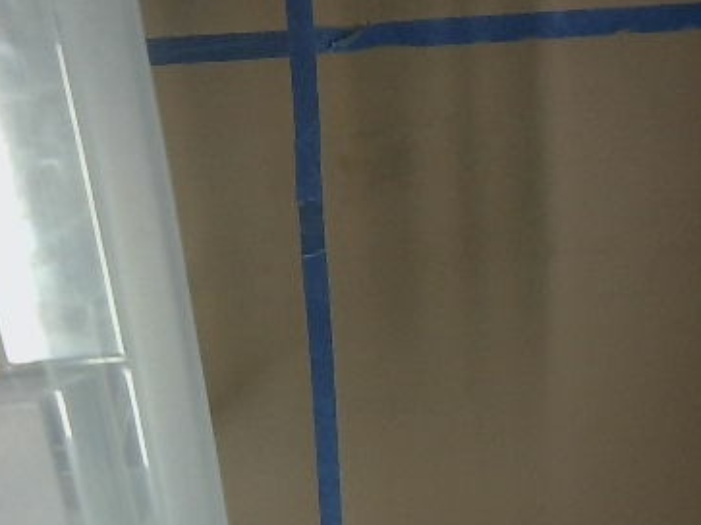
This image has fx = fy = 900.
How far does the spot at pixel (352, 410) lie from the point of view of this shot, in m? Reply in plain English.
The spot at pixel (352, 410) appears at a camera distance of 0.390 m.
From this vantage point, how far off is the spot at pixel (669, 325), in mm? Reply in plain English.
In this image, the depth of the spot at pixel (669, 325) is roughly 385 mm.
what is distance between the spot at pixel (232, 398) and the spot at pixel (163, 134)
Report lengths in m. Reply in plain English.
The segment joining the spot at pixel (232, 398) and the spot at pixel (163, 134) has a length of 0.117 m.
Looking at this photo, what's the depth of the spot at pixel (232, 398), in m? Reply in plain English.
The depth of the spot at pixel (232, 398) is 0.385 m.
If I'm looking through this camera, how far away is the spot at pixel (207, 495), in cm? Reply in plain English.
Looking through the camera, the spot at pixel (207, 495) is about 21.6 cm away.
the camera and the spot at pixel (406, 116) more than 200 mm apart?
yes
